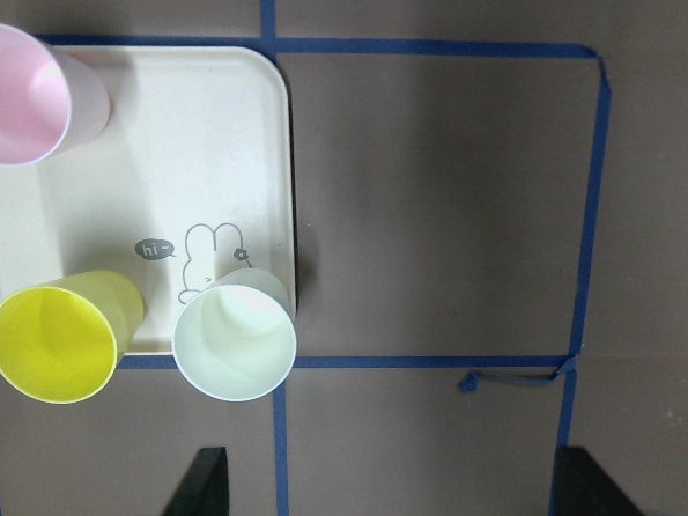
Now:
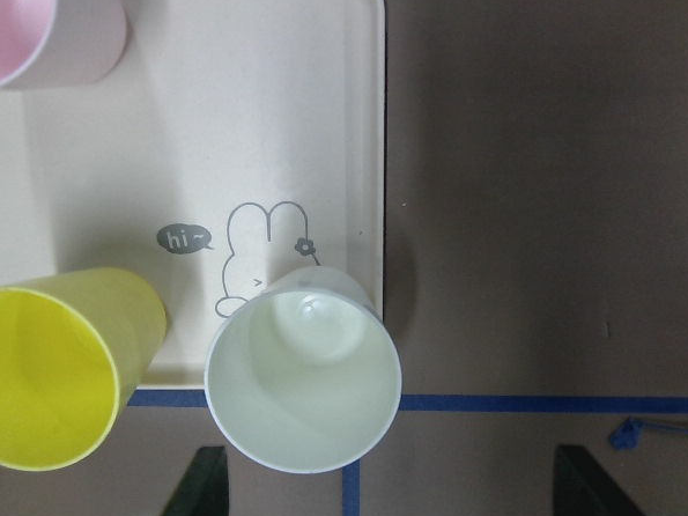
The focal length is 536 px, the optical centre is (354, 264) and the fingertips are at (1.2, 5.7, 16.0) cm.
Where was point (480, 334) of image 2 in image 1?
[367, 314]
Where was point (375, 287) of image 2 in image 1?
[289, 282]
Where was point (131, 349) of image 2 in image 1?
[122, 326]
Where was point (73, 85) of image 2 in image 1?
[75, 147]
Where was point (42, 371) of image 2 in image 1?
[58, 343]
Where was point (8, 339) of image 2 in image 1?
[36, 321]
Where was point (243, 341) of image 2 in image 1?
[198, 320]
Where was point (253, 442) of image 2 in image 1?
[206, 384]
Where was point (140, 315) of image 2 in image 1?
[126, 303]
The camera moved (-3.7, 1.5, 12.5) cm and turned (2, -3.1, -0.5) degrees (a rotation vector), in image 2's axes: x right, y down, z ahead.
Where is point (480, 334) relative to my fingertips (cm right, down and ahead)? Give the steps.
In image 1: (367, 314)
Lens distortion: small
With the camera's turn undone = (367, 314) rotated by (-2, 3.1, 0.5) degrees = (396, 333)
Shift in x = 396 - 480 = -84 px
Pixels from centre = 396 - 354 = 42 px
Depth = (focal length * move right - pixels from centre * move ahead) / shift = (536 * (-3.7) - 42 * 12.5) / (-84) = (-1983.2 - 525) / (-84) = -2508.2 / (-84) = 29.9 cm
Right of the camera = (x - centre x) * depth / focal length = (480 - 354) * 29.9 / 536 = 7.0 cm
Down from the camera = (y - centre y) * depth / focal length = (334 - 264) * 29.9 / 536 = 3.9 cm
Offset = (right, down, depth) - fingertips = (7.0, 3.9, 29.9) - (1.2, 5.7, 16.0) = (5.8, -1.8, 13.9) cm
Would the fingertips close on that exact spot? no
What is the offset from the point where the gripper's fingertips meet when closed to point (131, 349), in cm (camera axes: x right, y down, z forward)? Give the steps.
In image 1: (122, 326)
Lens distortion: small
With the camera's turn undone = (122, 326) rotated by (-2, 3.1, 0.5) degrees = (154, 342)
Shift in x = 154 - 131 = 23 px
Pixels from centre = 154 - 354 = -200 px
Depth = (focal length * move right - pixels from centre * move ahead) / shift = (536 * (-3.7) - (-200) * 12.5) / 23 = (-1983.2 - (-2500)) / 23 = 516.8 / 23 = 22.5 cm
Right of the camera = (x - centre x) * depth / focal length = (131 - 354) * 22.5 / 536 = -9.4 cm
Down from the camera = (y - centre y) * depth / focal length = (349 - 264) * 22.5 / 536 = 3.6 cm
Offset = (right, down, depth) - fingertips = (-9.4, 3.6, 22.5) - (1.2, 5.7, 16.0) = (-10.6, -2.1, 6.5) cm
Would the fingertips close on that exact spot? no
